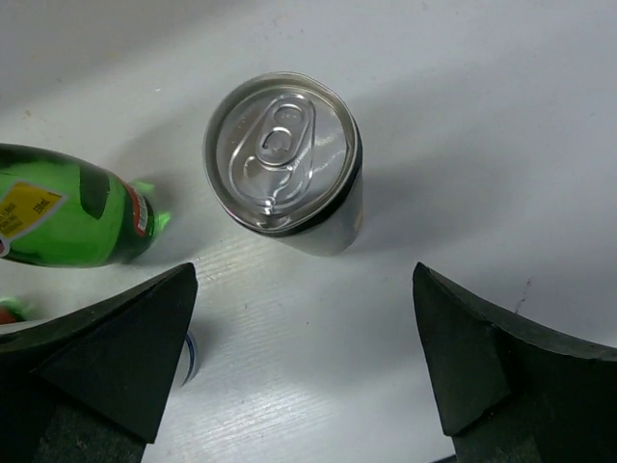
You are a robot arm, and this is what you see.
Operator: What depth does the camera see the spot at pixel 386,304 at?
Robot: Around 25.6 cm.
Operator: Camera distance of the spot at pixel 404,46?
Robot: It's about 27.3 cm away.
Operator: Which object, the silver-topped can at 281,155 or the spot at pixel 259,37, has more distance to the camera?
Robot: The spot at pixel 259,37 sits farther back.
Operator: Camera-to-spot at pixel 228,239 range?
Robot: Depth: 27.7 cm.
